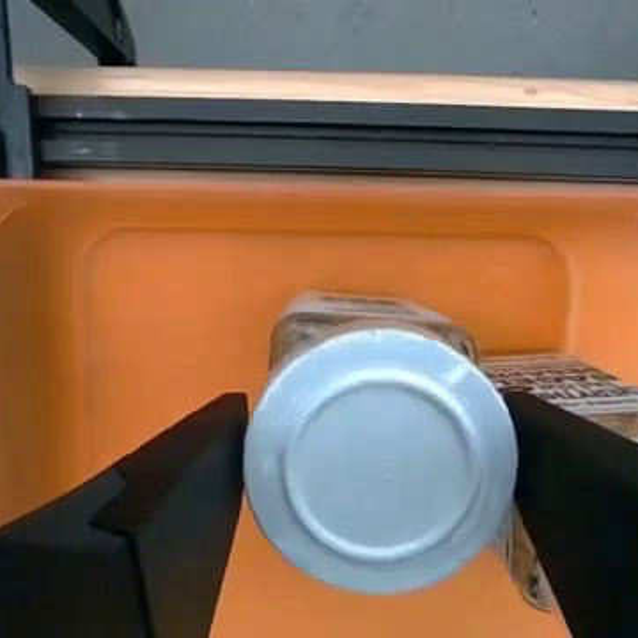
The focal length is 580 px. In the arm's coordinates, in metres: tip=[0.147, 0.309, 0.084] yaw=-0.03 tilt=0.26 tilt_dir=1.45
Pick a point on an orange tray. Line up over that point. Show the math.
Orange tray: pixel (116, 284)
Where the gripper would land: (367, 424)
Gap right in the picture ~ -0.075 m
Gap up in the picture ~ 0.025 m
Picture right, in the arm's axes = (cos(yaw), sin(yaw)) = (cos(-0.03), sin(-0.03)) = (1.000, -0.030)
Picture up, in the arm's axes = (-sin(yaw), cos(yaw)) = (0.030, 1.000)
Move = gap right * picture right + gap up * picture up = -0.075 * (1.000, -0.030) + 0.025 * (0.030, 1.000) = (-0.074, 0.027) m
Goal = tip + move = (0.147, 0.309) + (-0.074, 0.027) = (0.073, 0.336) m
Distance to move = sqrt((-0.074)**2 + 0.027**2) = 0.079 m
Lined up before the move (within 0.02 m)? 0.079 >= 0.02, so no
